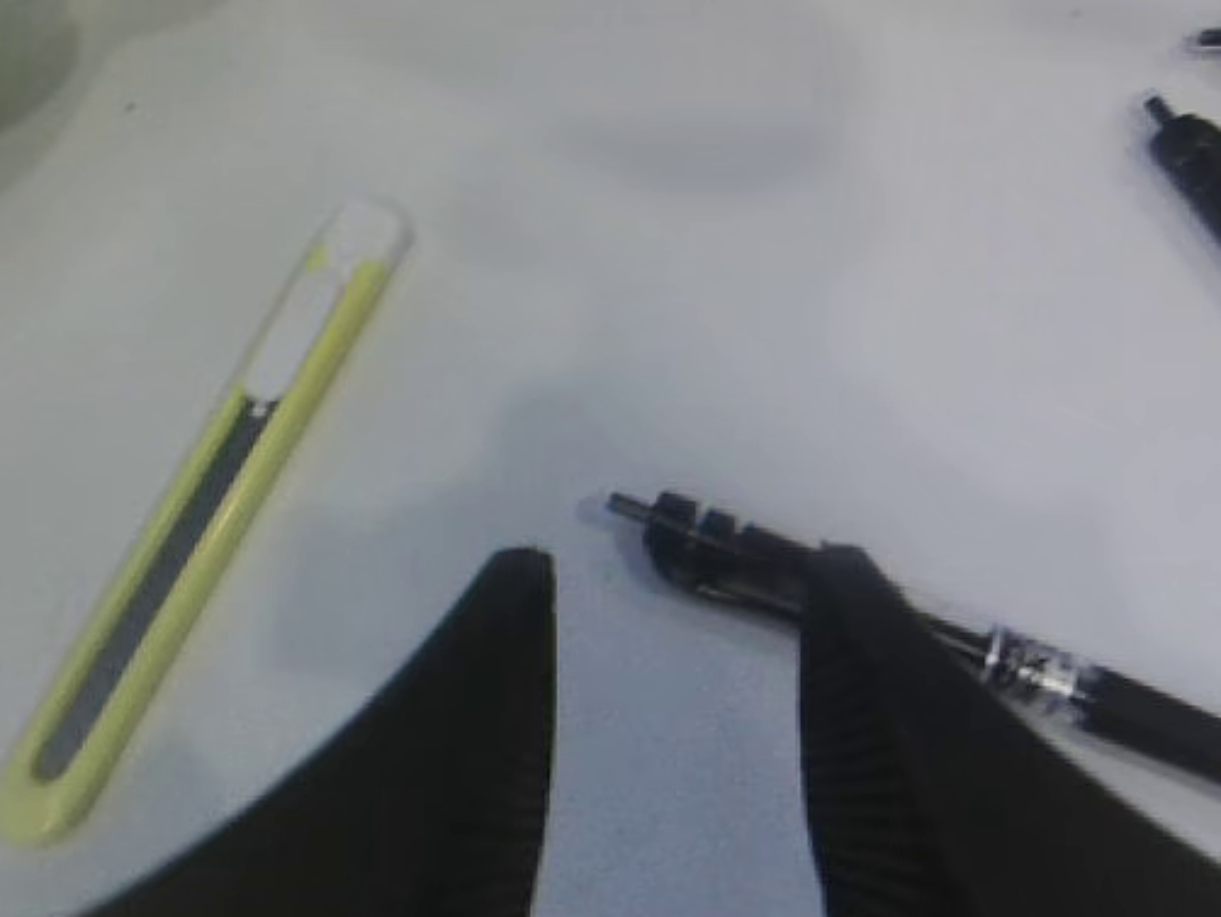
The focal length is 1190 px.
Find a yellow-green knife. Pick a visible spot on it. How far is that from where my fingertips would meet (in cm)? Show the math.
Where the fingertips would meet: pixel (681, 637), depth ~ 12.0 cm
Yellow-green knife: pixel (210, 519), depth ~ 22.3 cm
Ahead = object depth - fingertip depth = 22.3 - 12.0 = 10.3 cm
Right of the fingertips ~ -8.5 cm
Down from the fingertips ~ 0.5 cm
Distance = sqrt(ahead**2 + right**2 + down**2) = sqrt(10.3**2 + (-8.5)**2 + 0.5**2) = 13.4 cm
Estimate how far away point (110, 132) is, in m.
0.272
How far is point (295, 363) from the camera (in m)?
0.236
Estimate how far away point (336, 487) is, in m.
0.234
